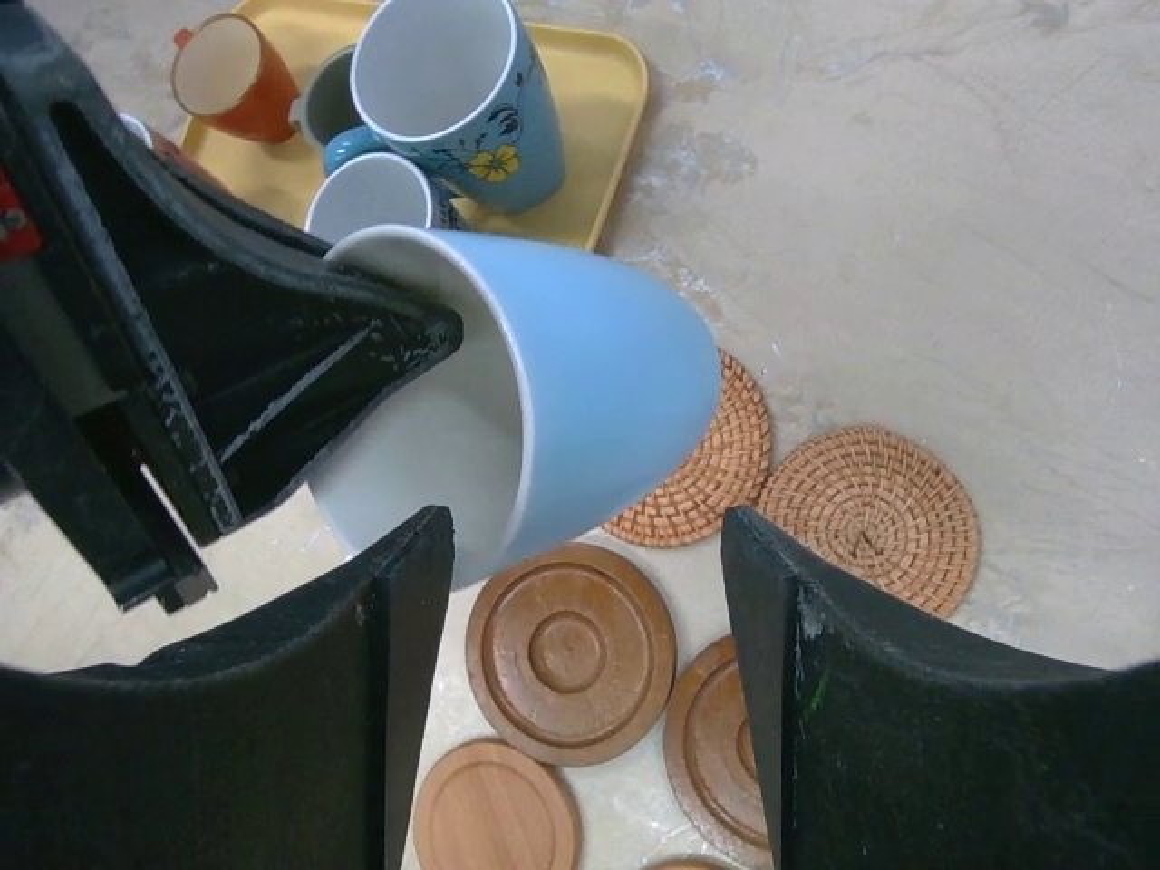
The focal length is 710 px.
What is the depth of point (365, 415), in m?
0.182
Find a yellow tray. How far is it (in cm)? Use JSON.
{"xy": [599, 71], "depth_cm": 40.1}
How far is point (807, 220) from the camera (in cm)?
36.0
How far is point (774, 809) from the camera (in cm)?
10.6
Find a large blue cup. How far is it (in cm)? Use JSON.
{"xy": [448, 82], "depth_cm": 36.4}
